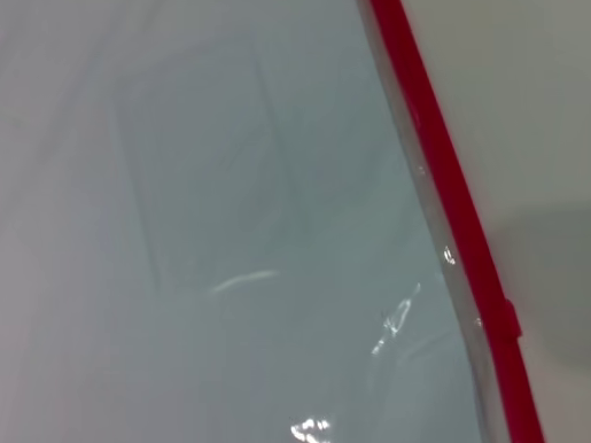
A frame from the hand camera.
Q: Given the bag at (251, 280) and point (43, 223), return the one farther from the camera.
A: Point (43, 223)
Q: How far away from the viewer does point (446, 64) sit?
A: 24.4 centimetres
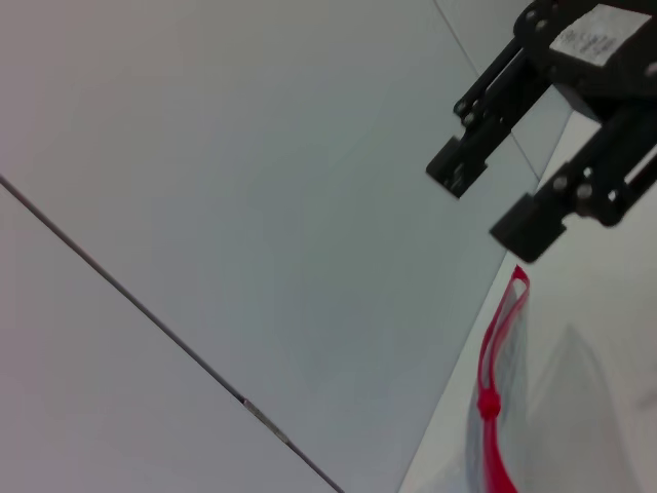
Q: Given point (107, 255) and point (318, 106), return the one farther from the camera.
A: Point (318, 106)
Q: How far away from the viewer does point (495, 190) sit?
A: 66.1 centimetres
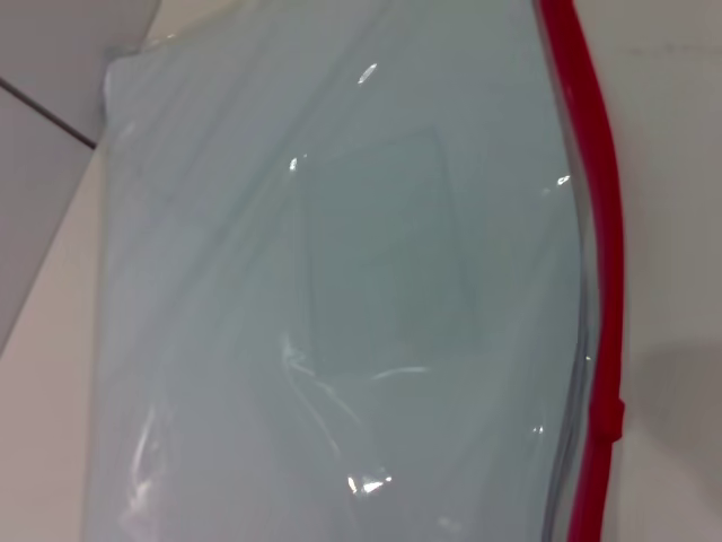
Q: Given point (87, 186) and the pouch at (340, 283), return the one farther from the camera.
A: Point (87, 186)
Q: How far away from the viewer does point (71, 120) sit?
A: 36.8 centimetres
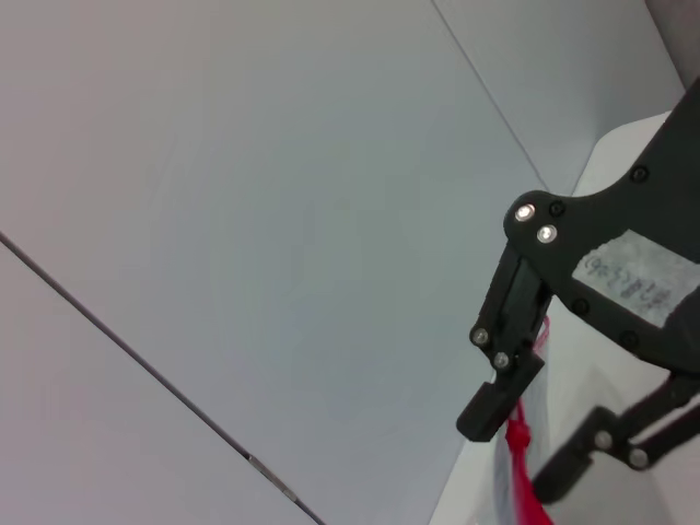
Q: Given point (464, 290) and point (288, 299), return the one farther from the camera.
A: Point (464, 290)
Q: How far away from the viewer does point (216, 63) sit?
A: 42.7 centimetres
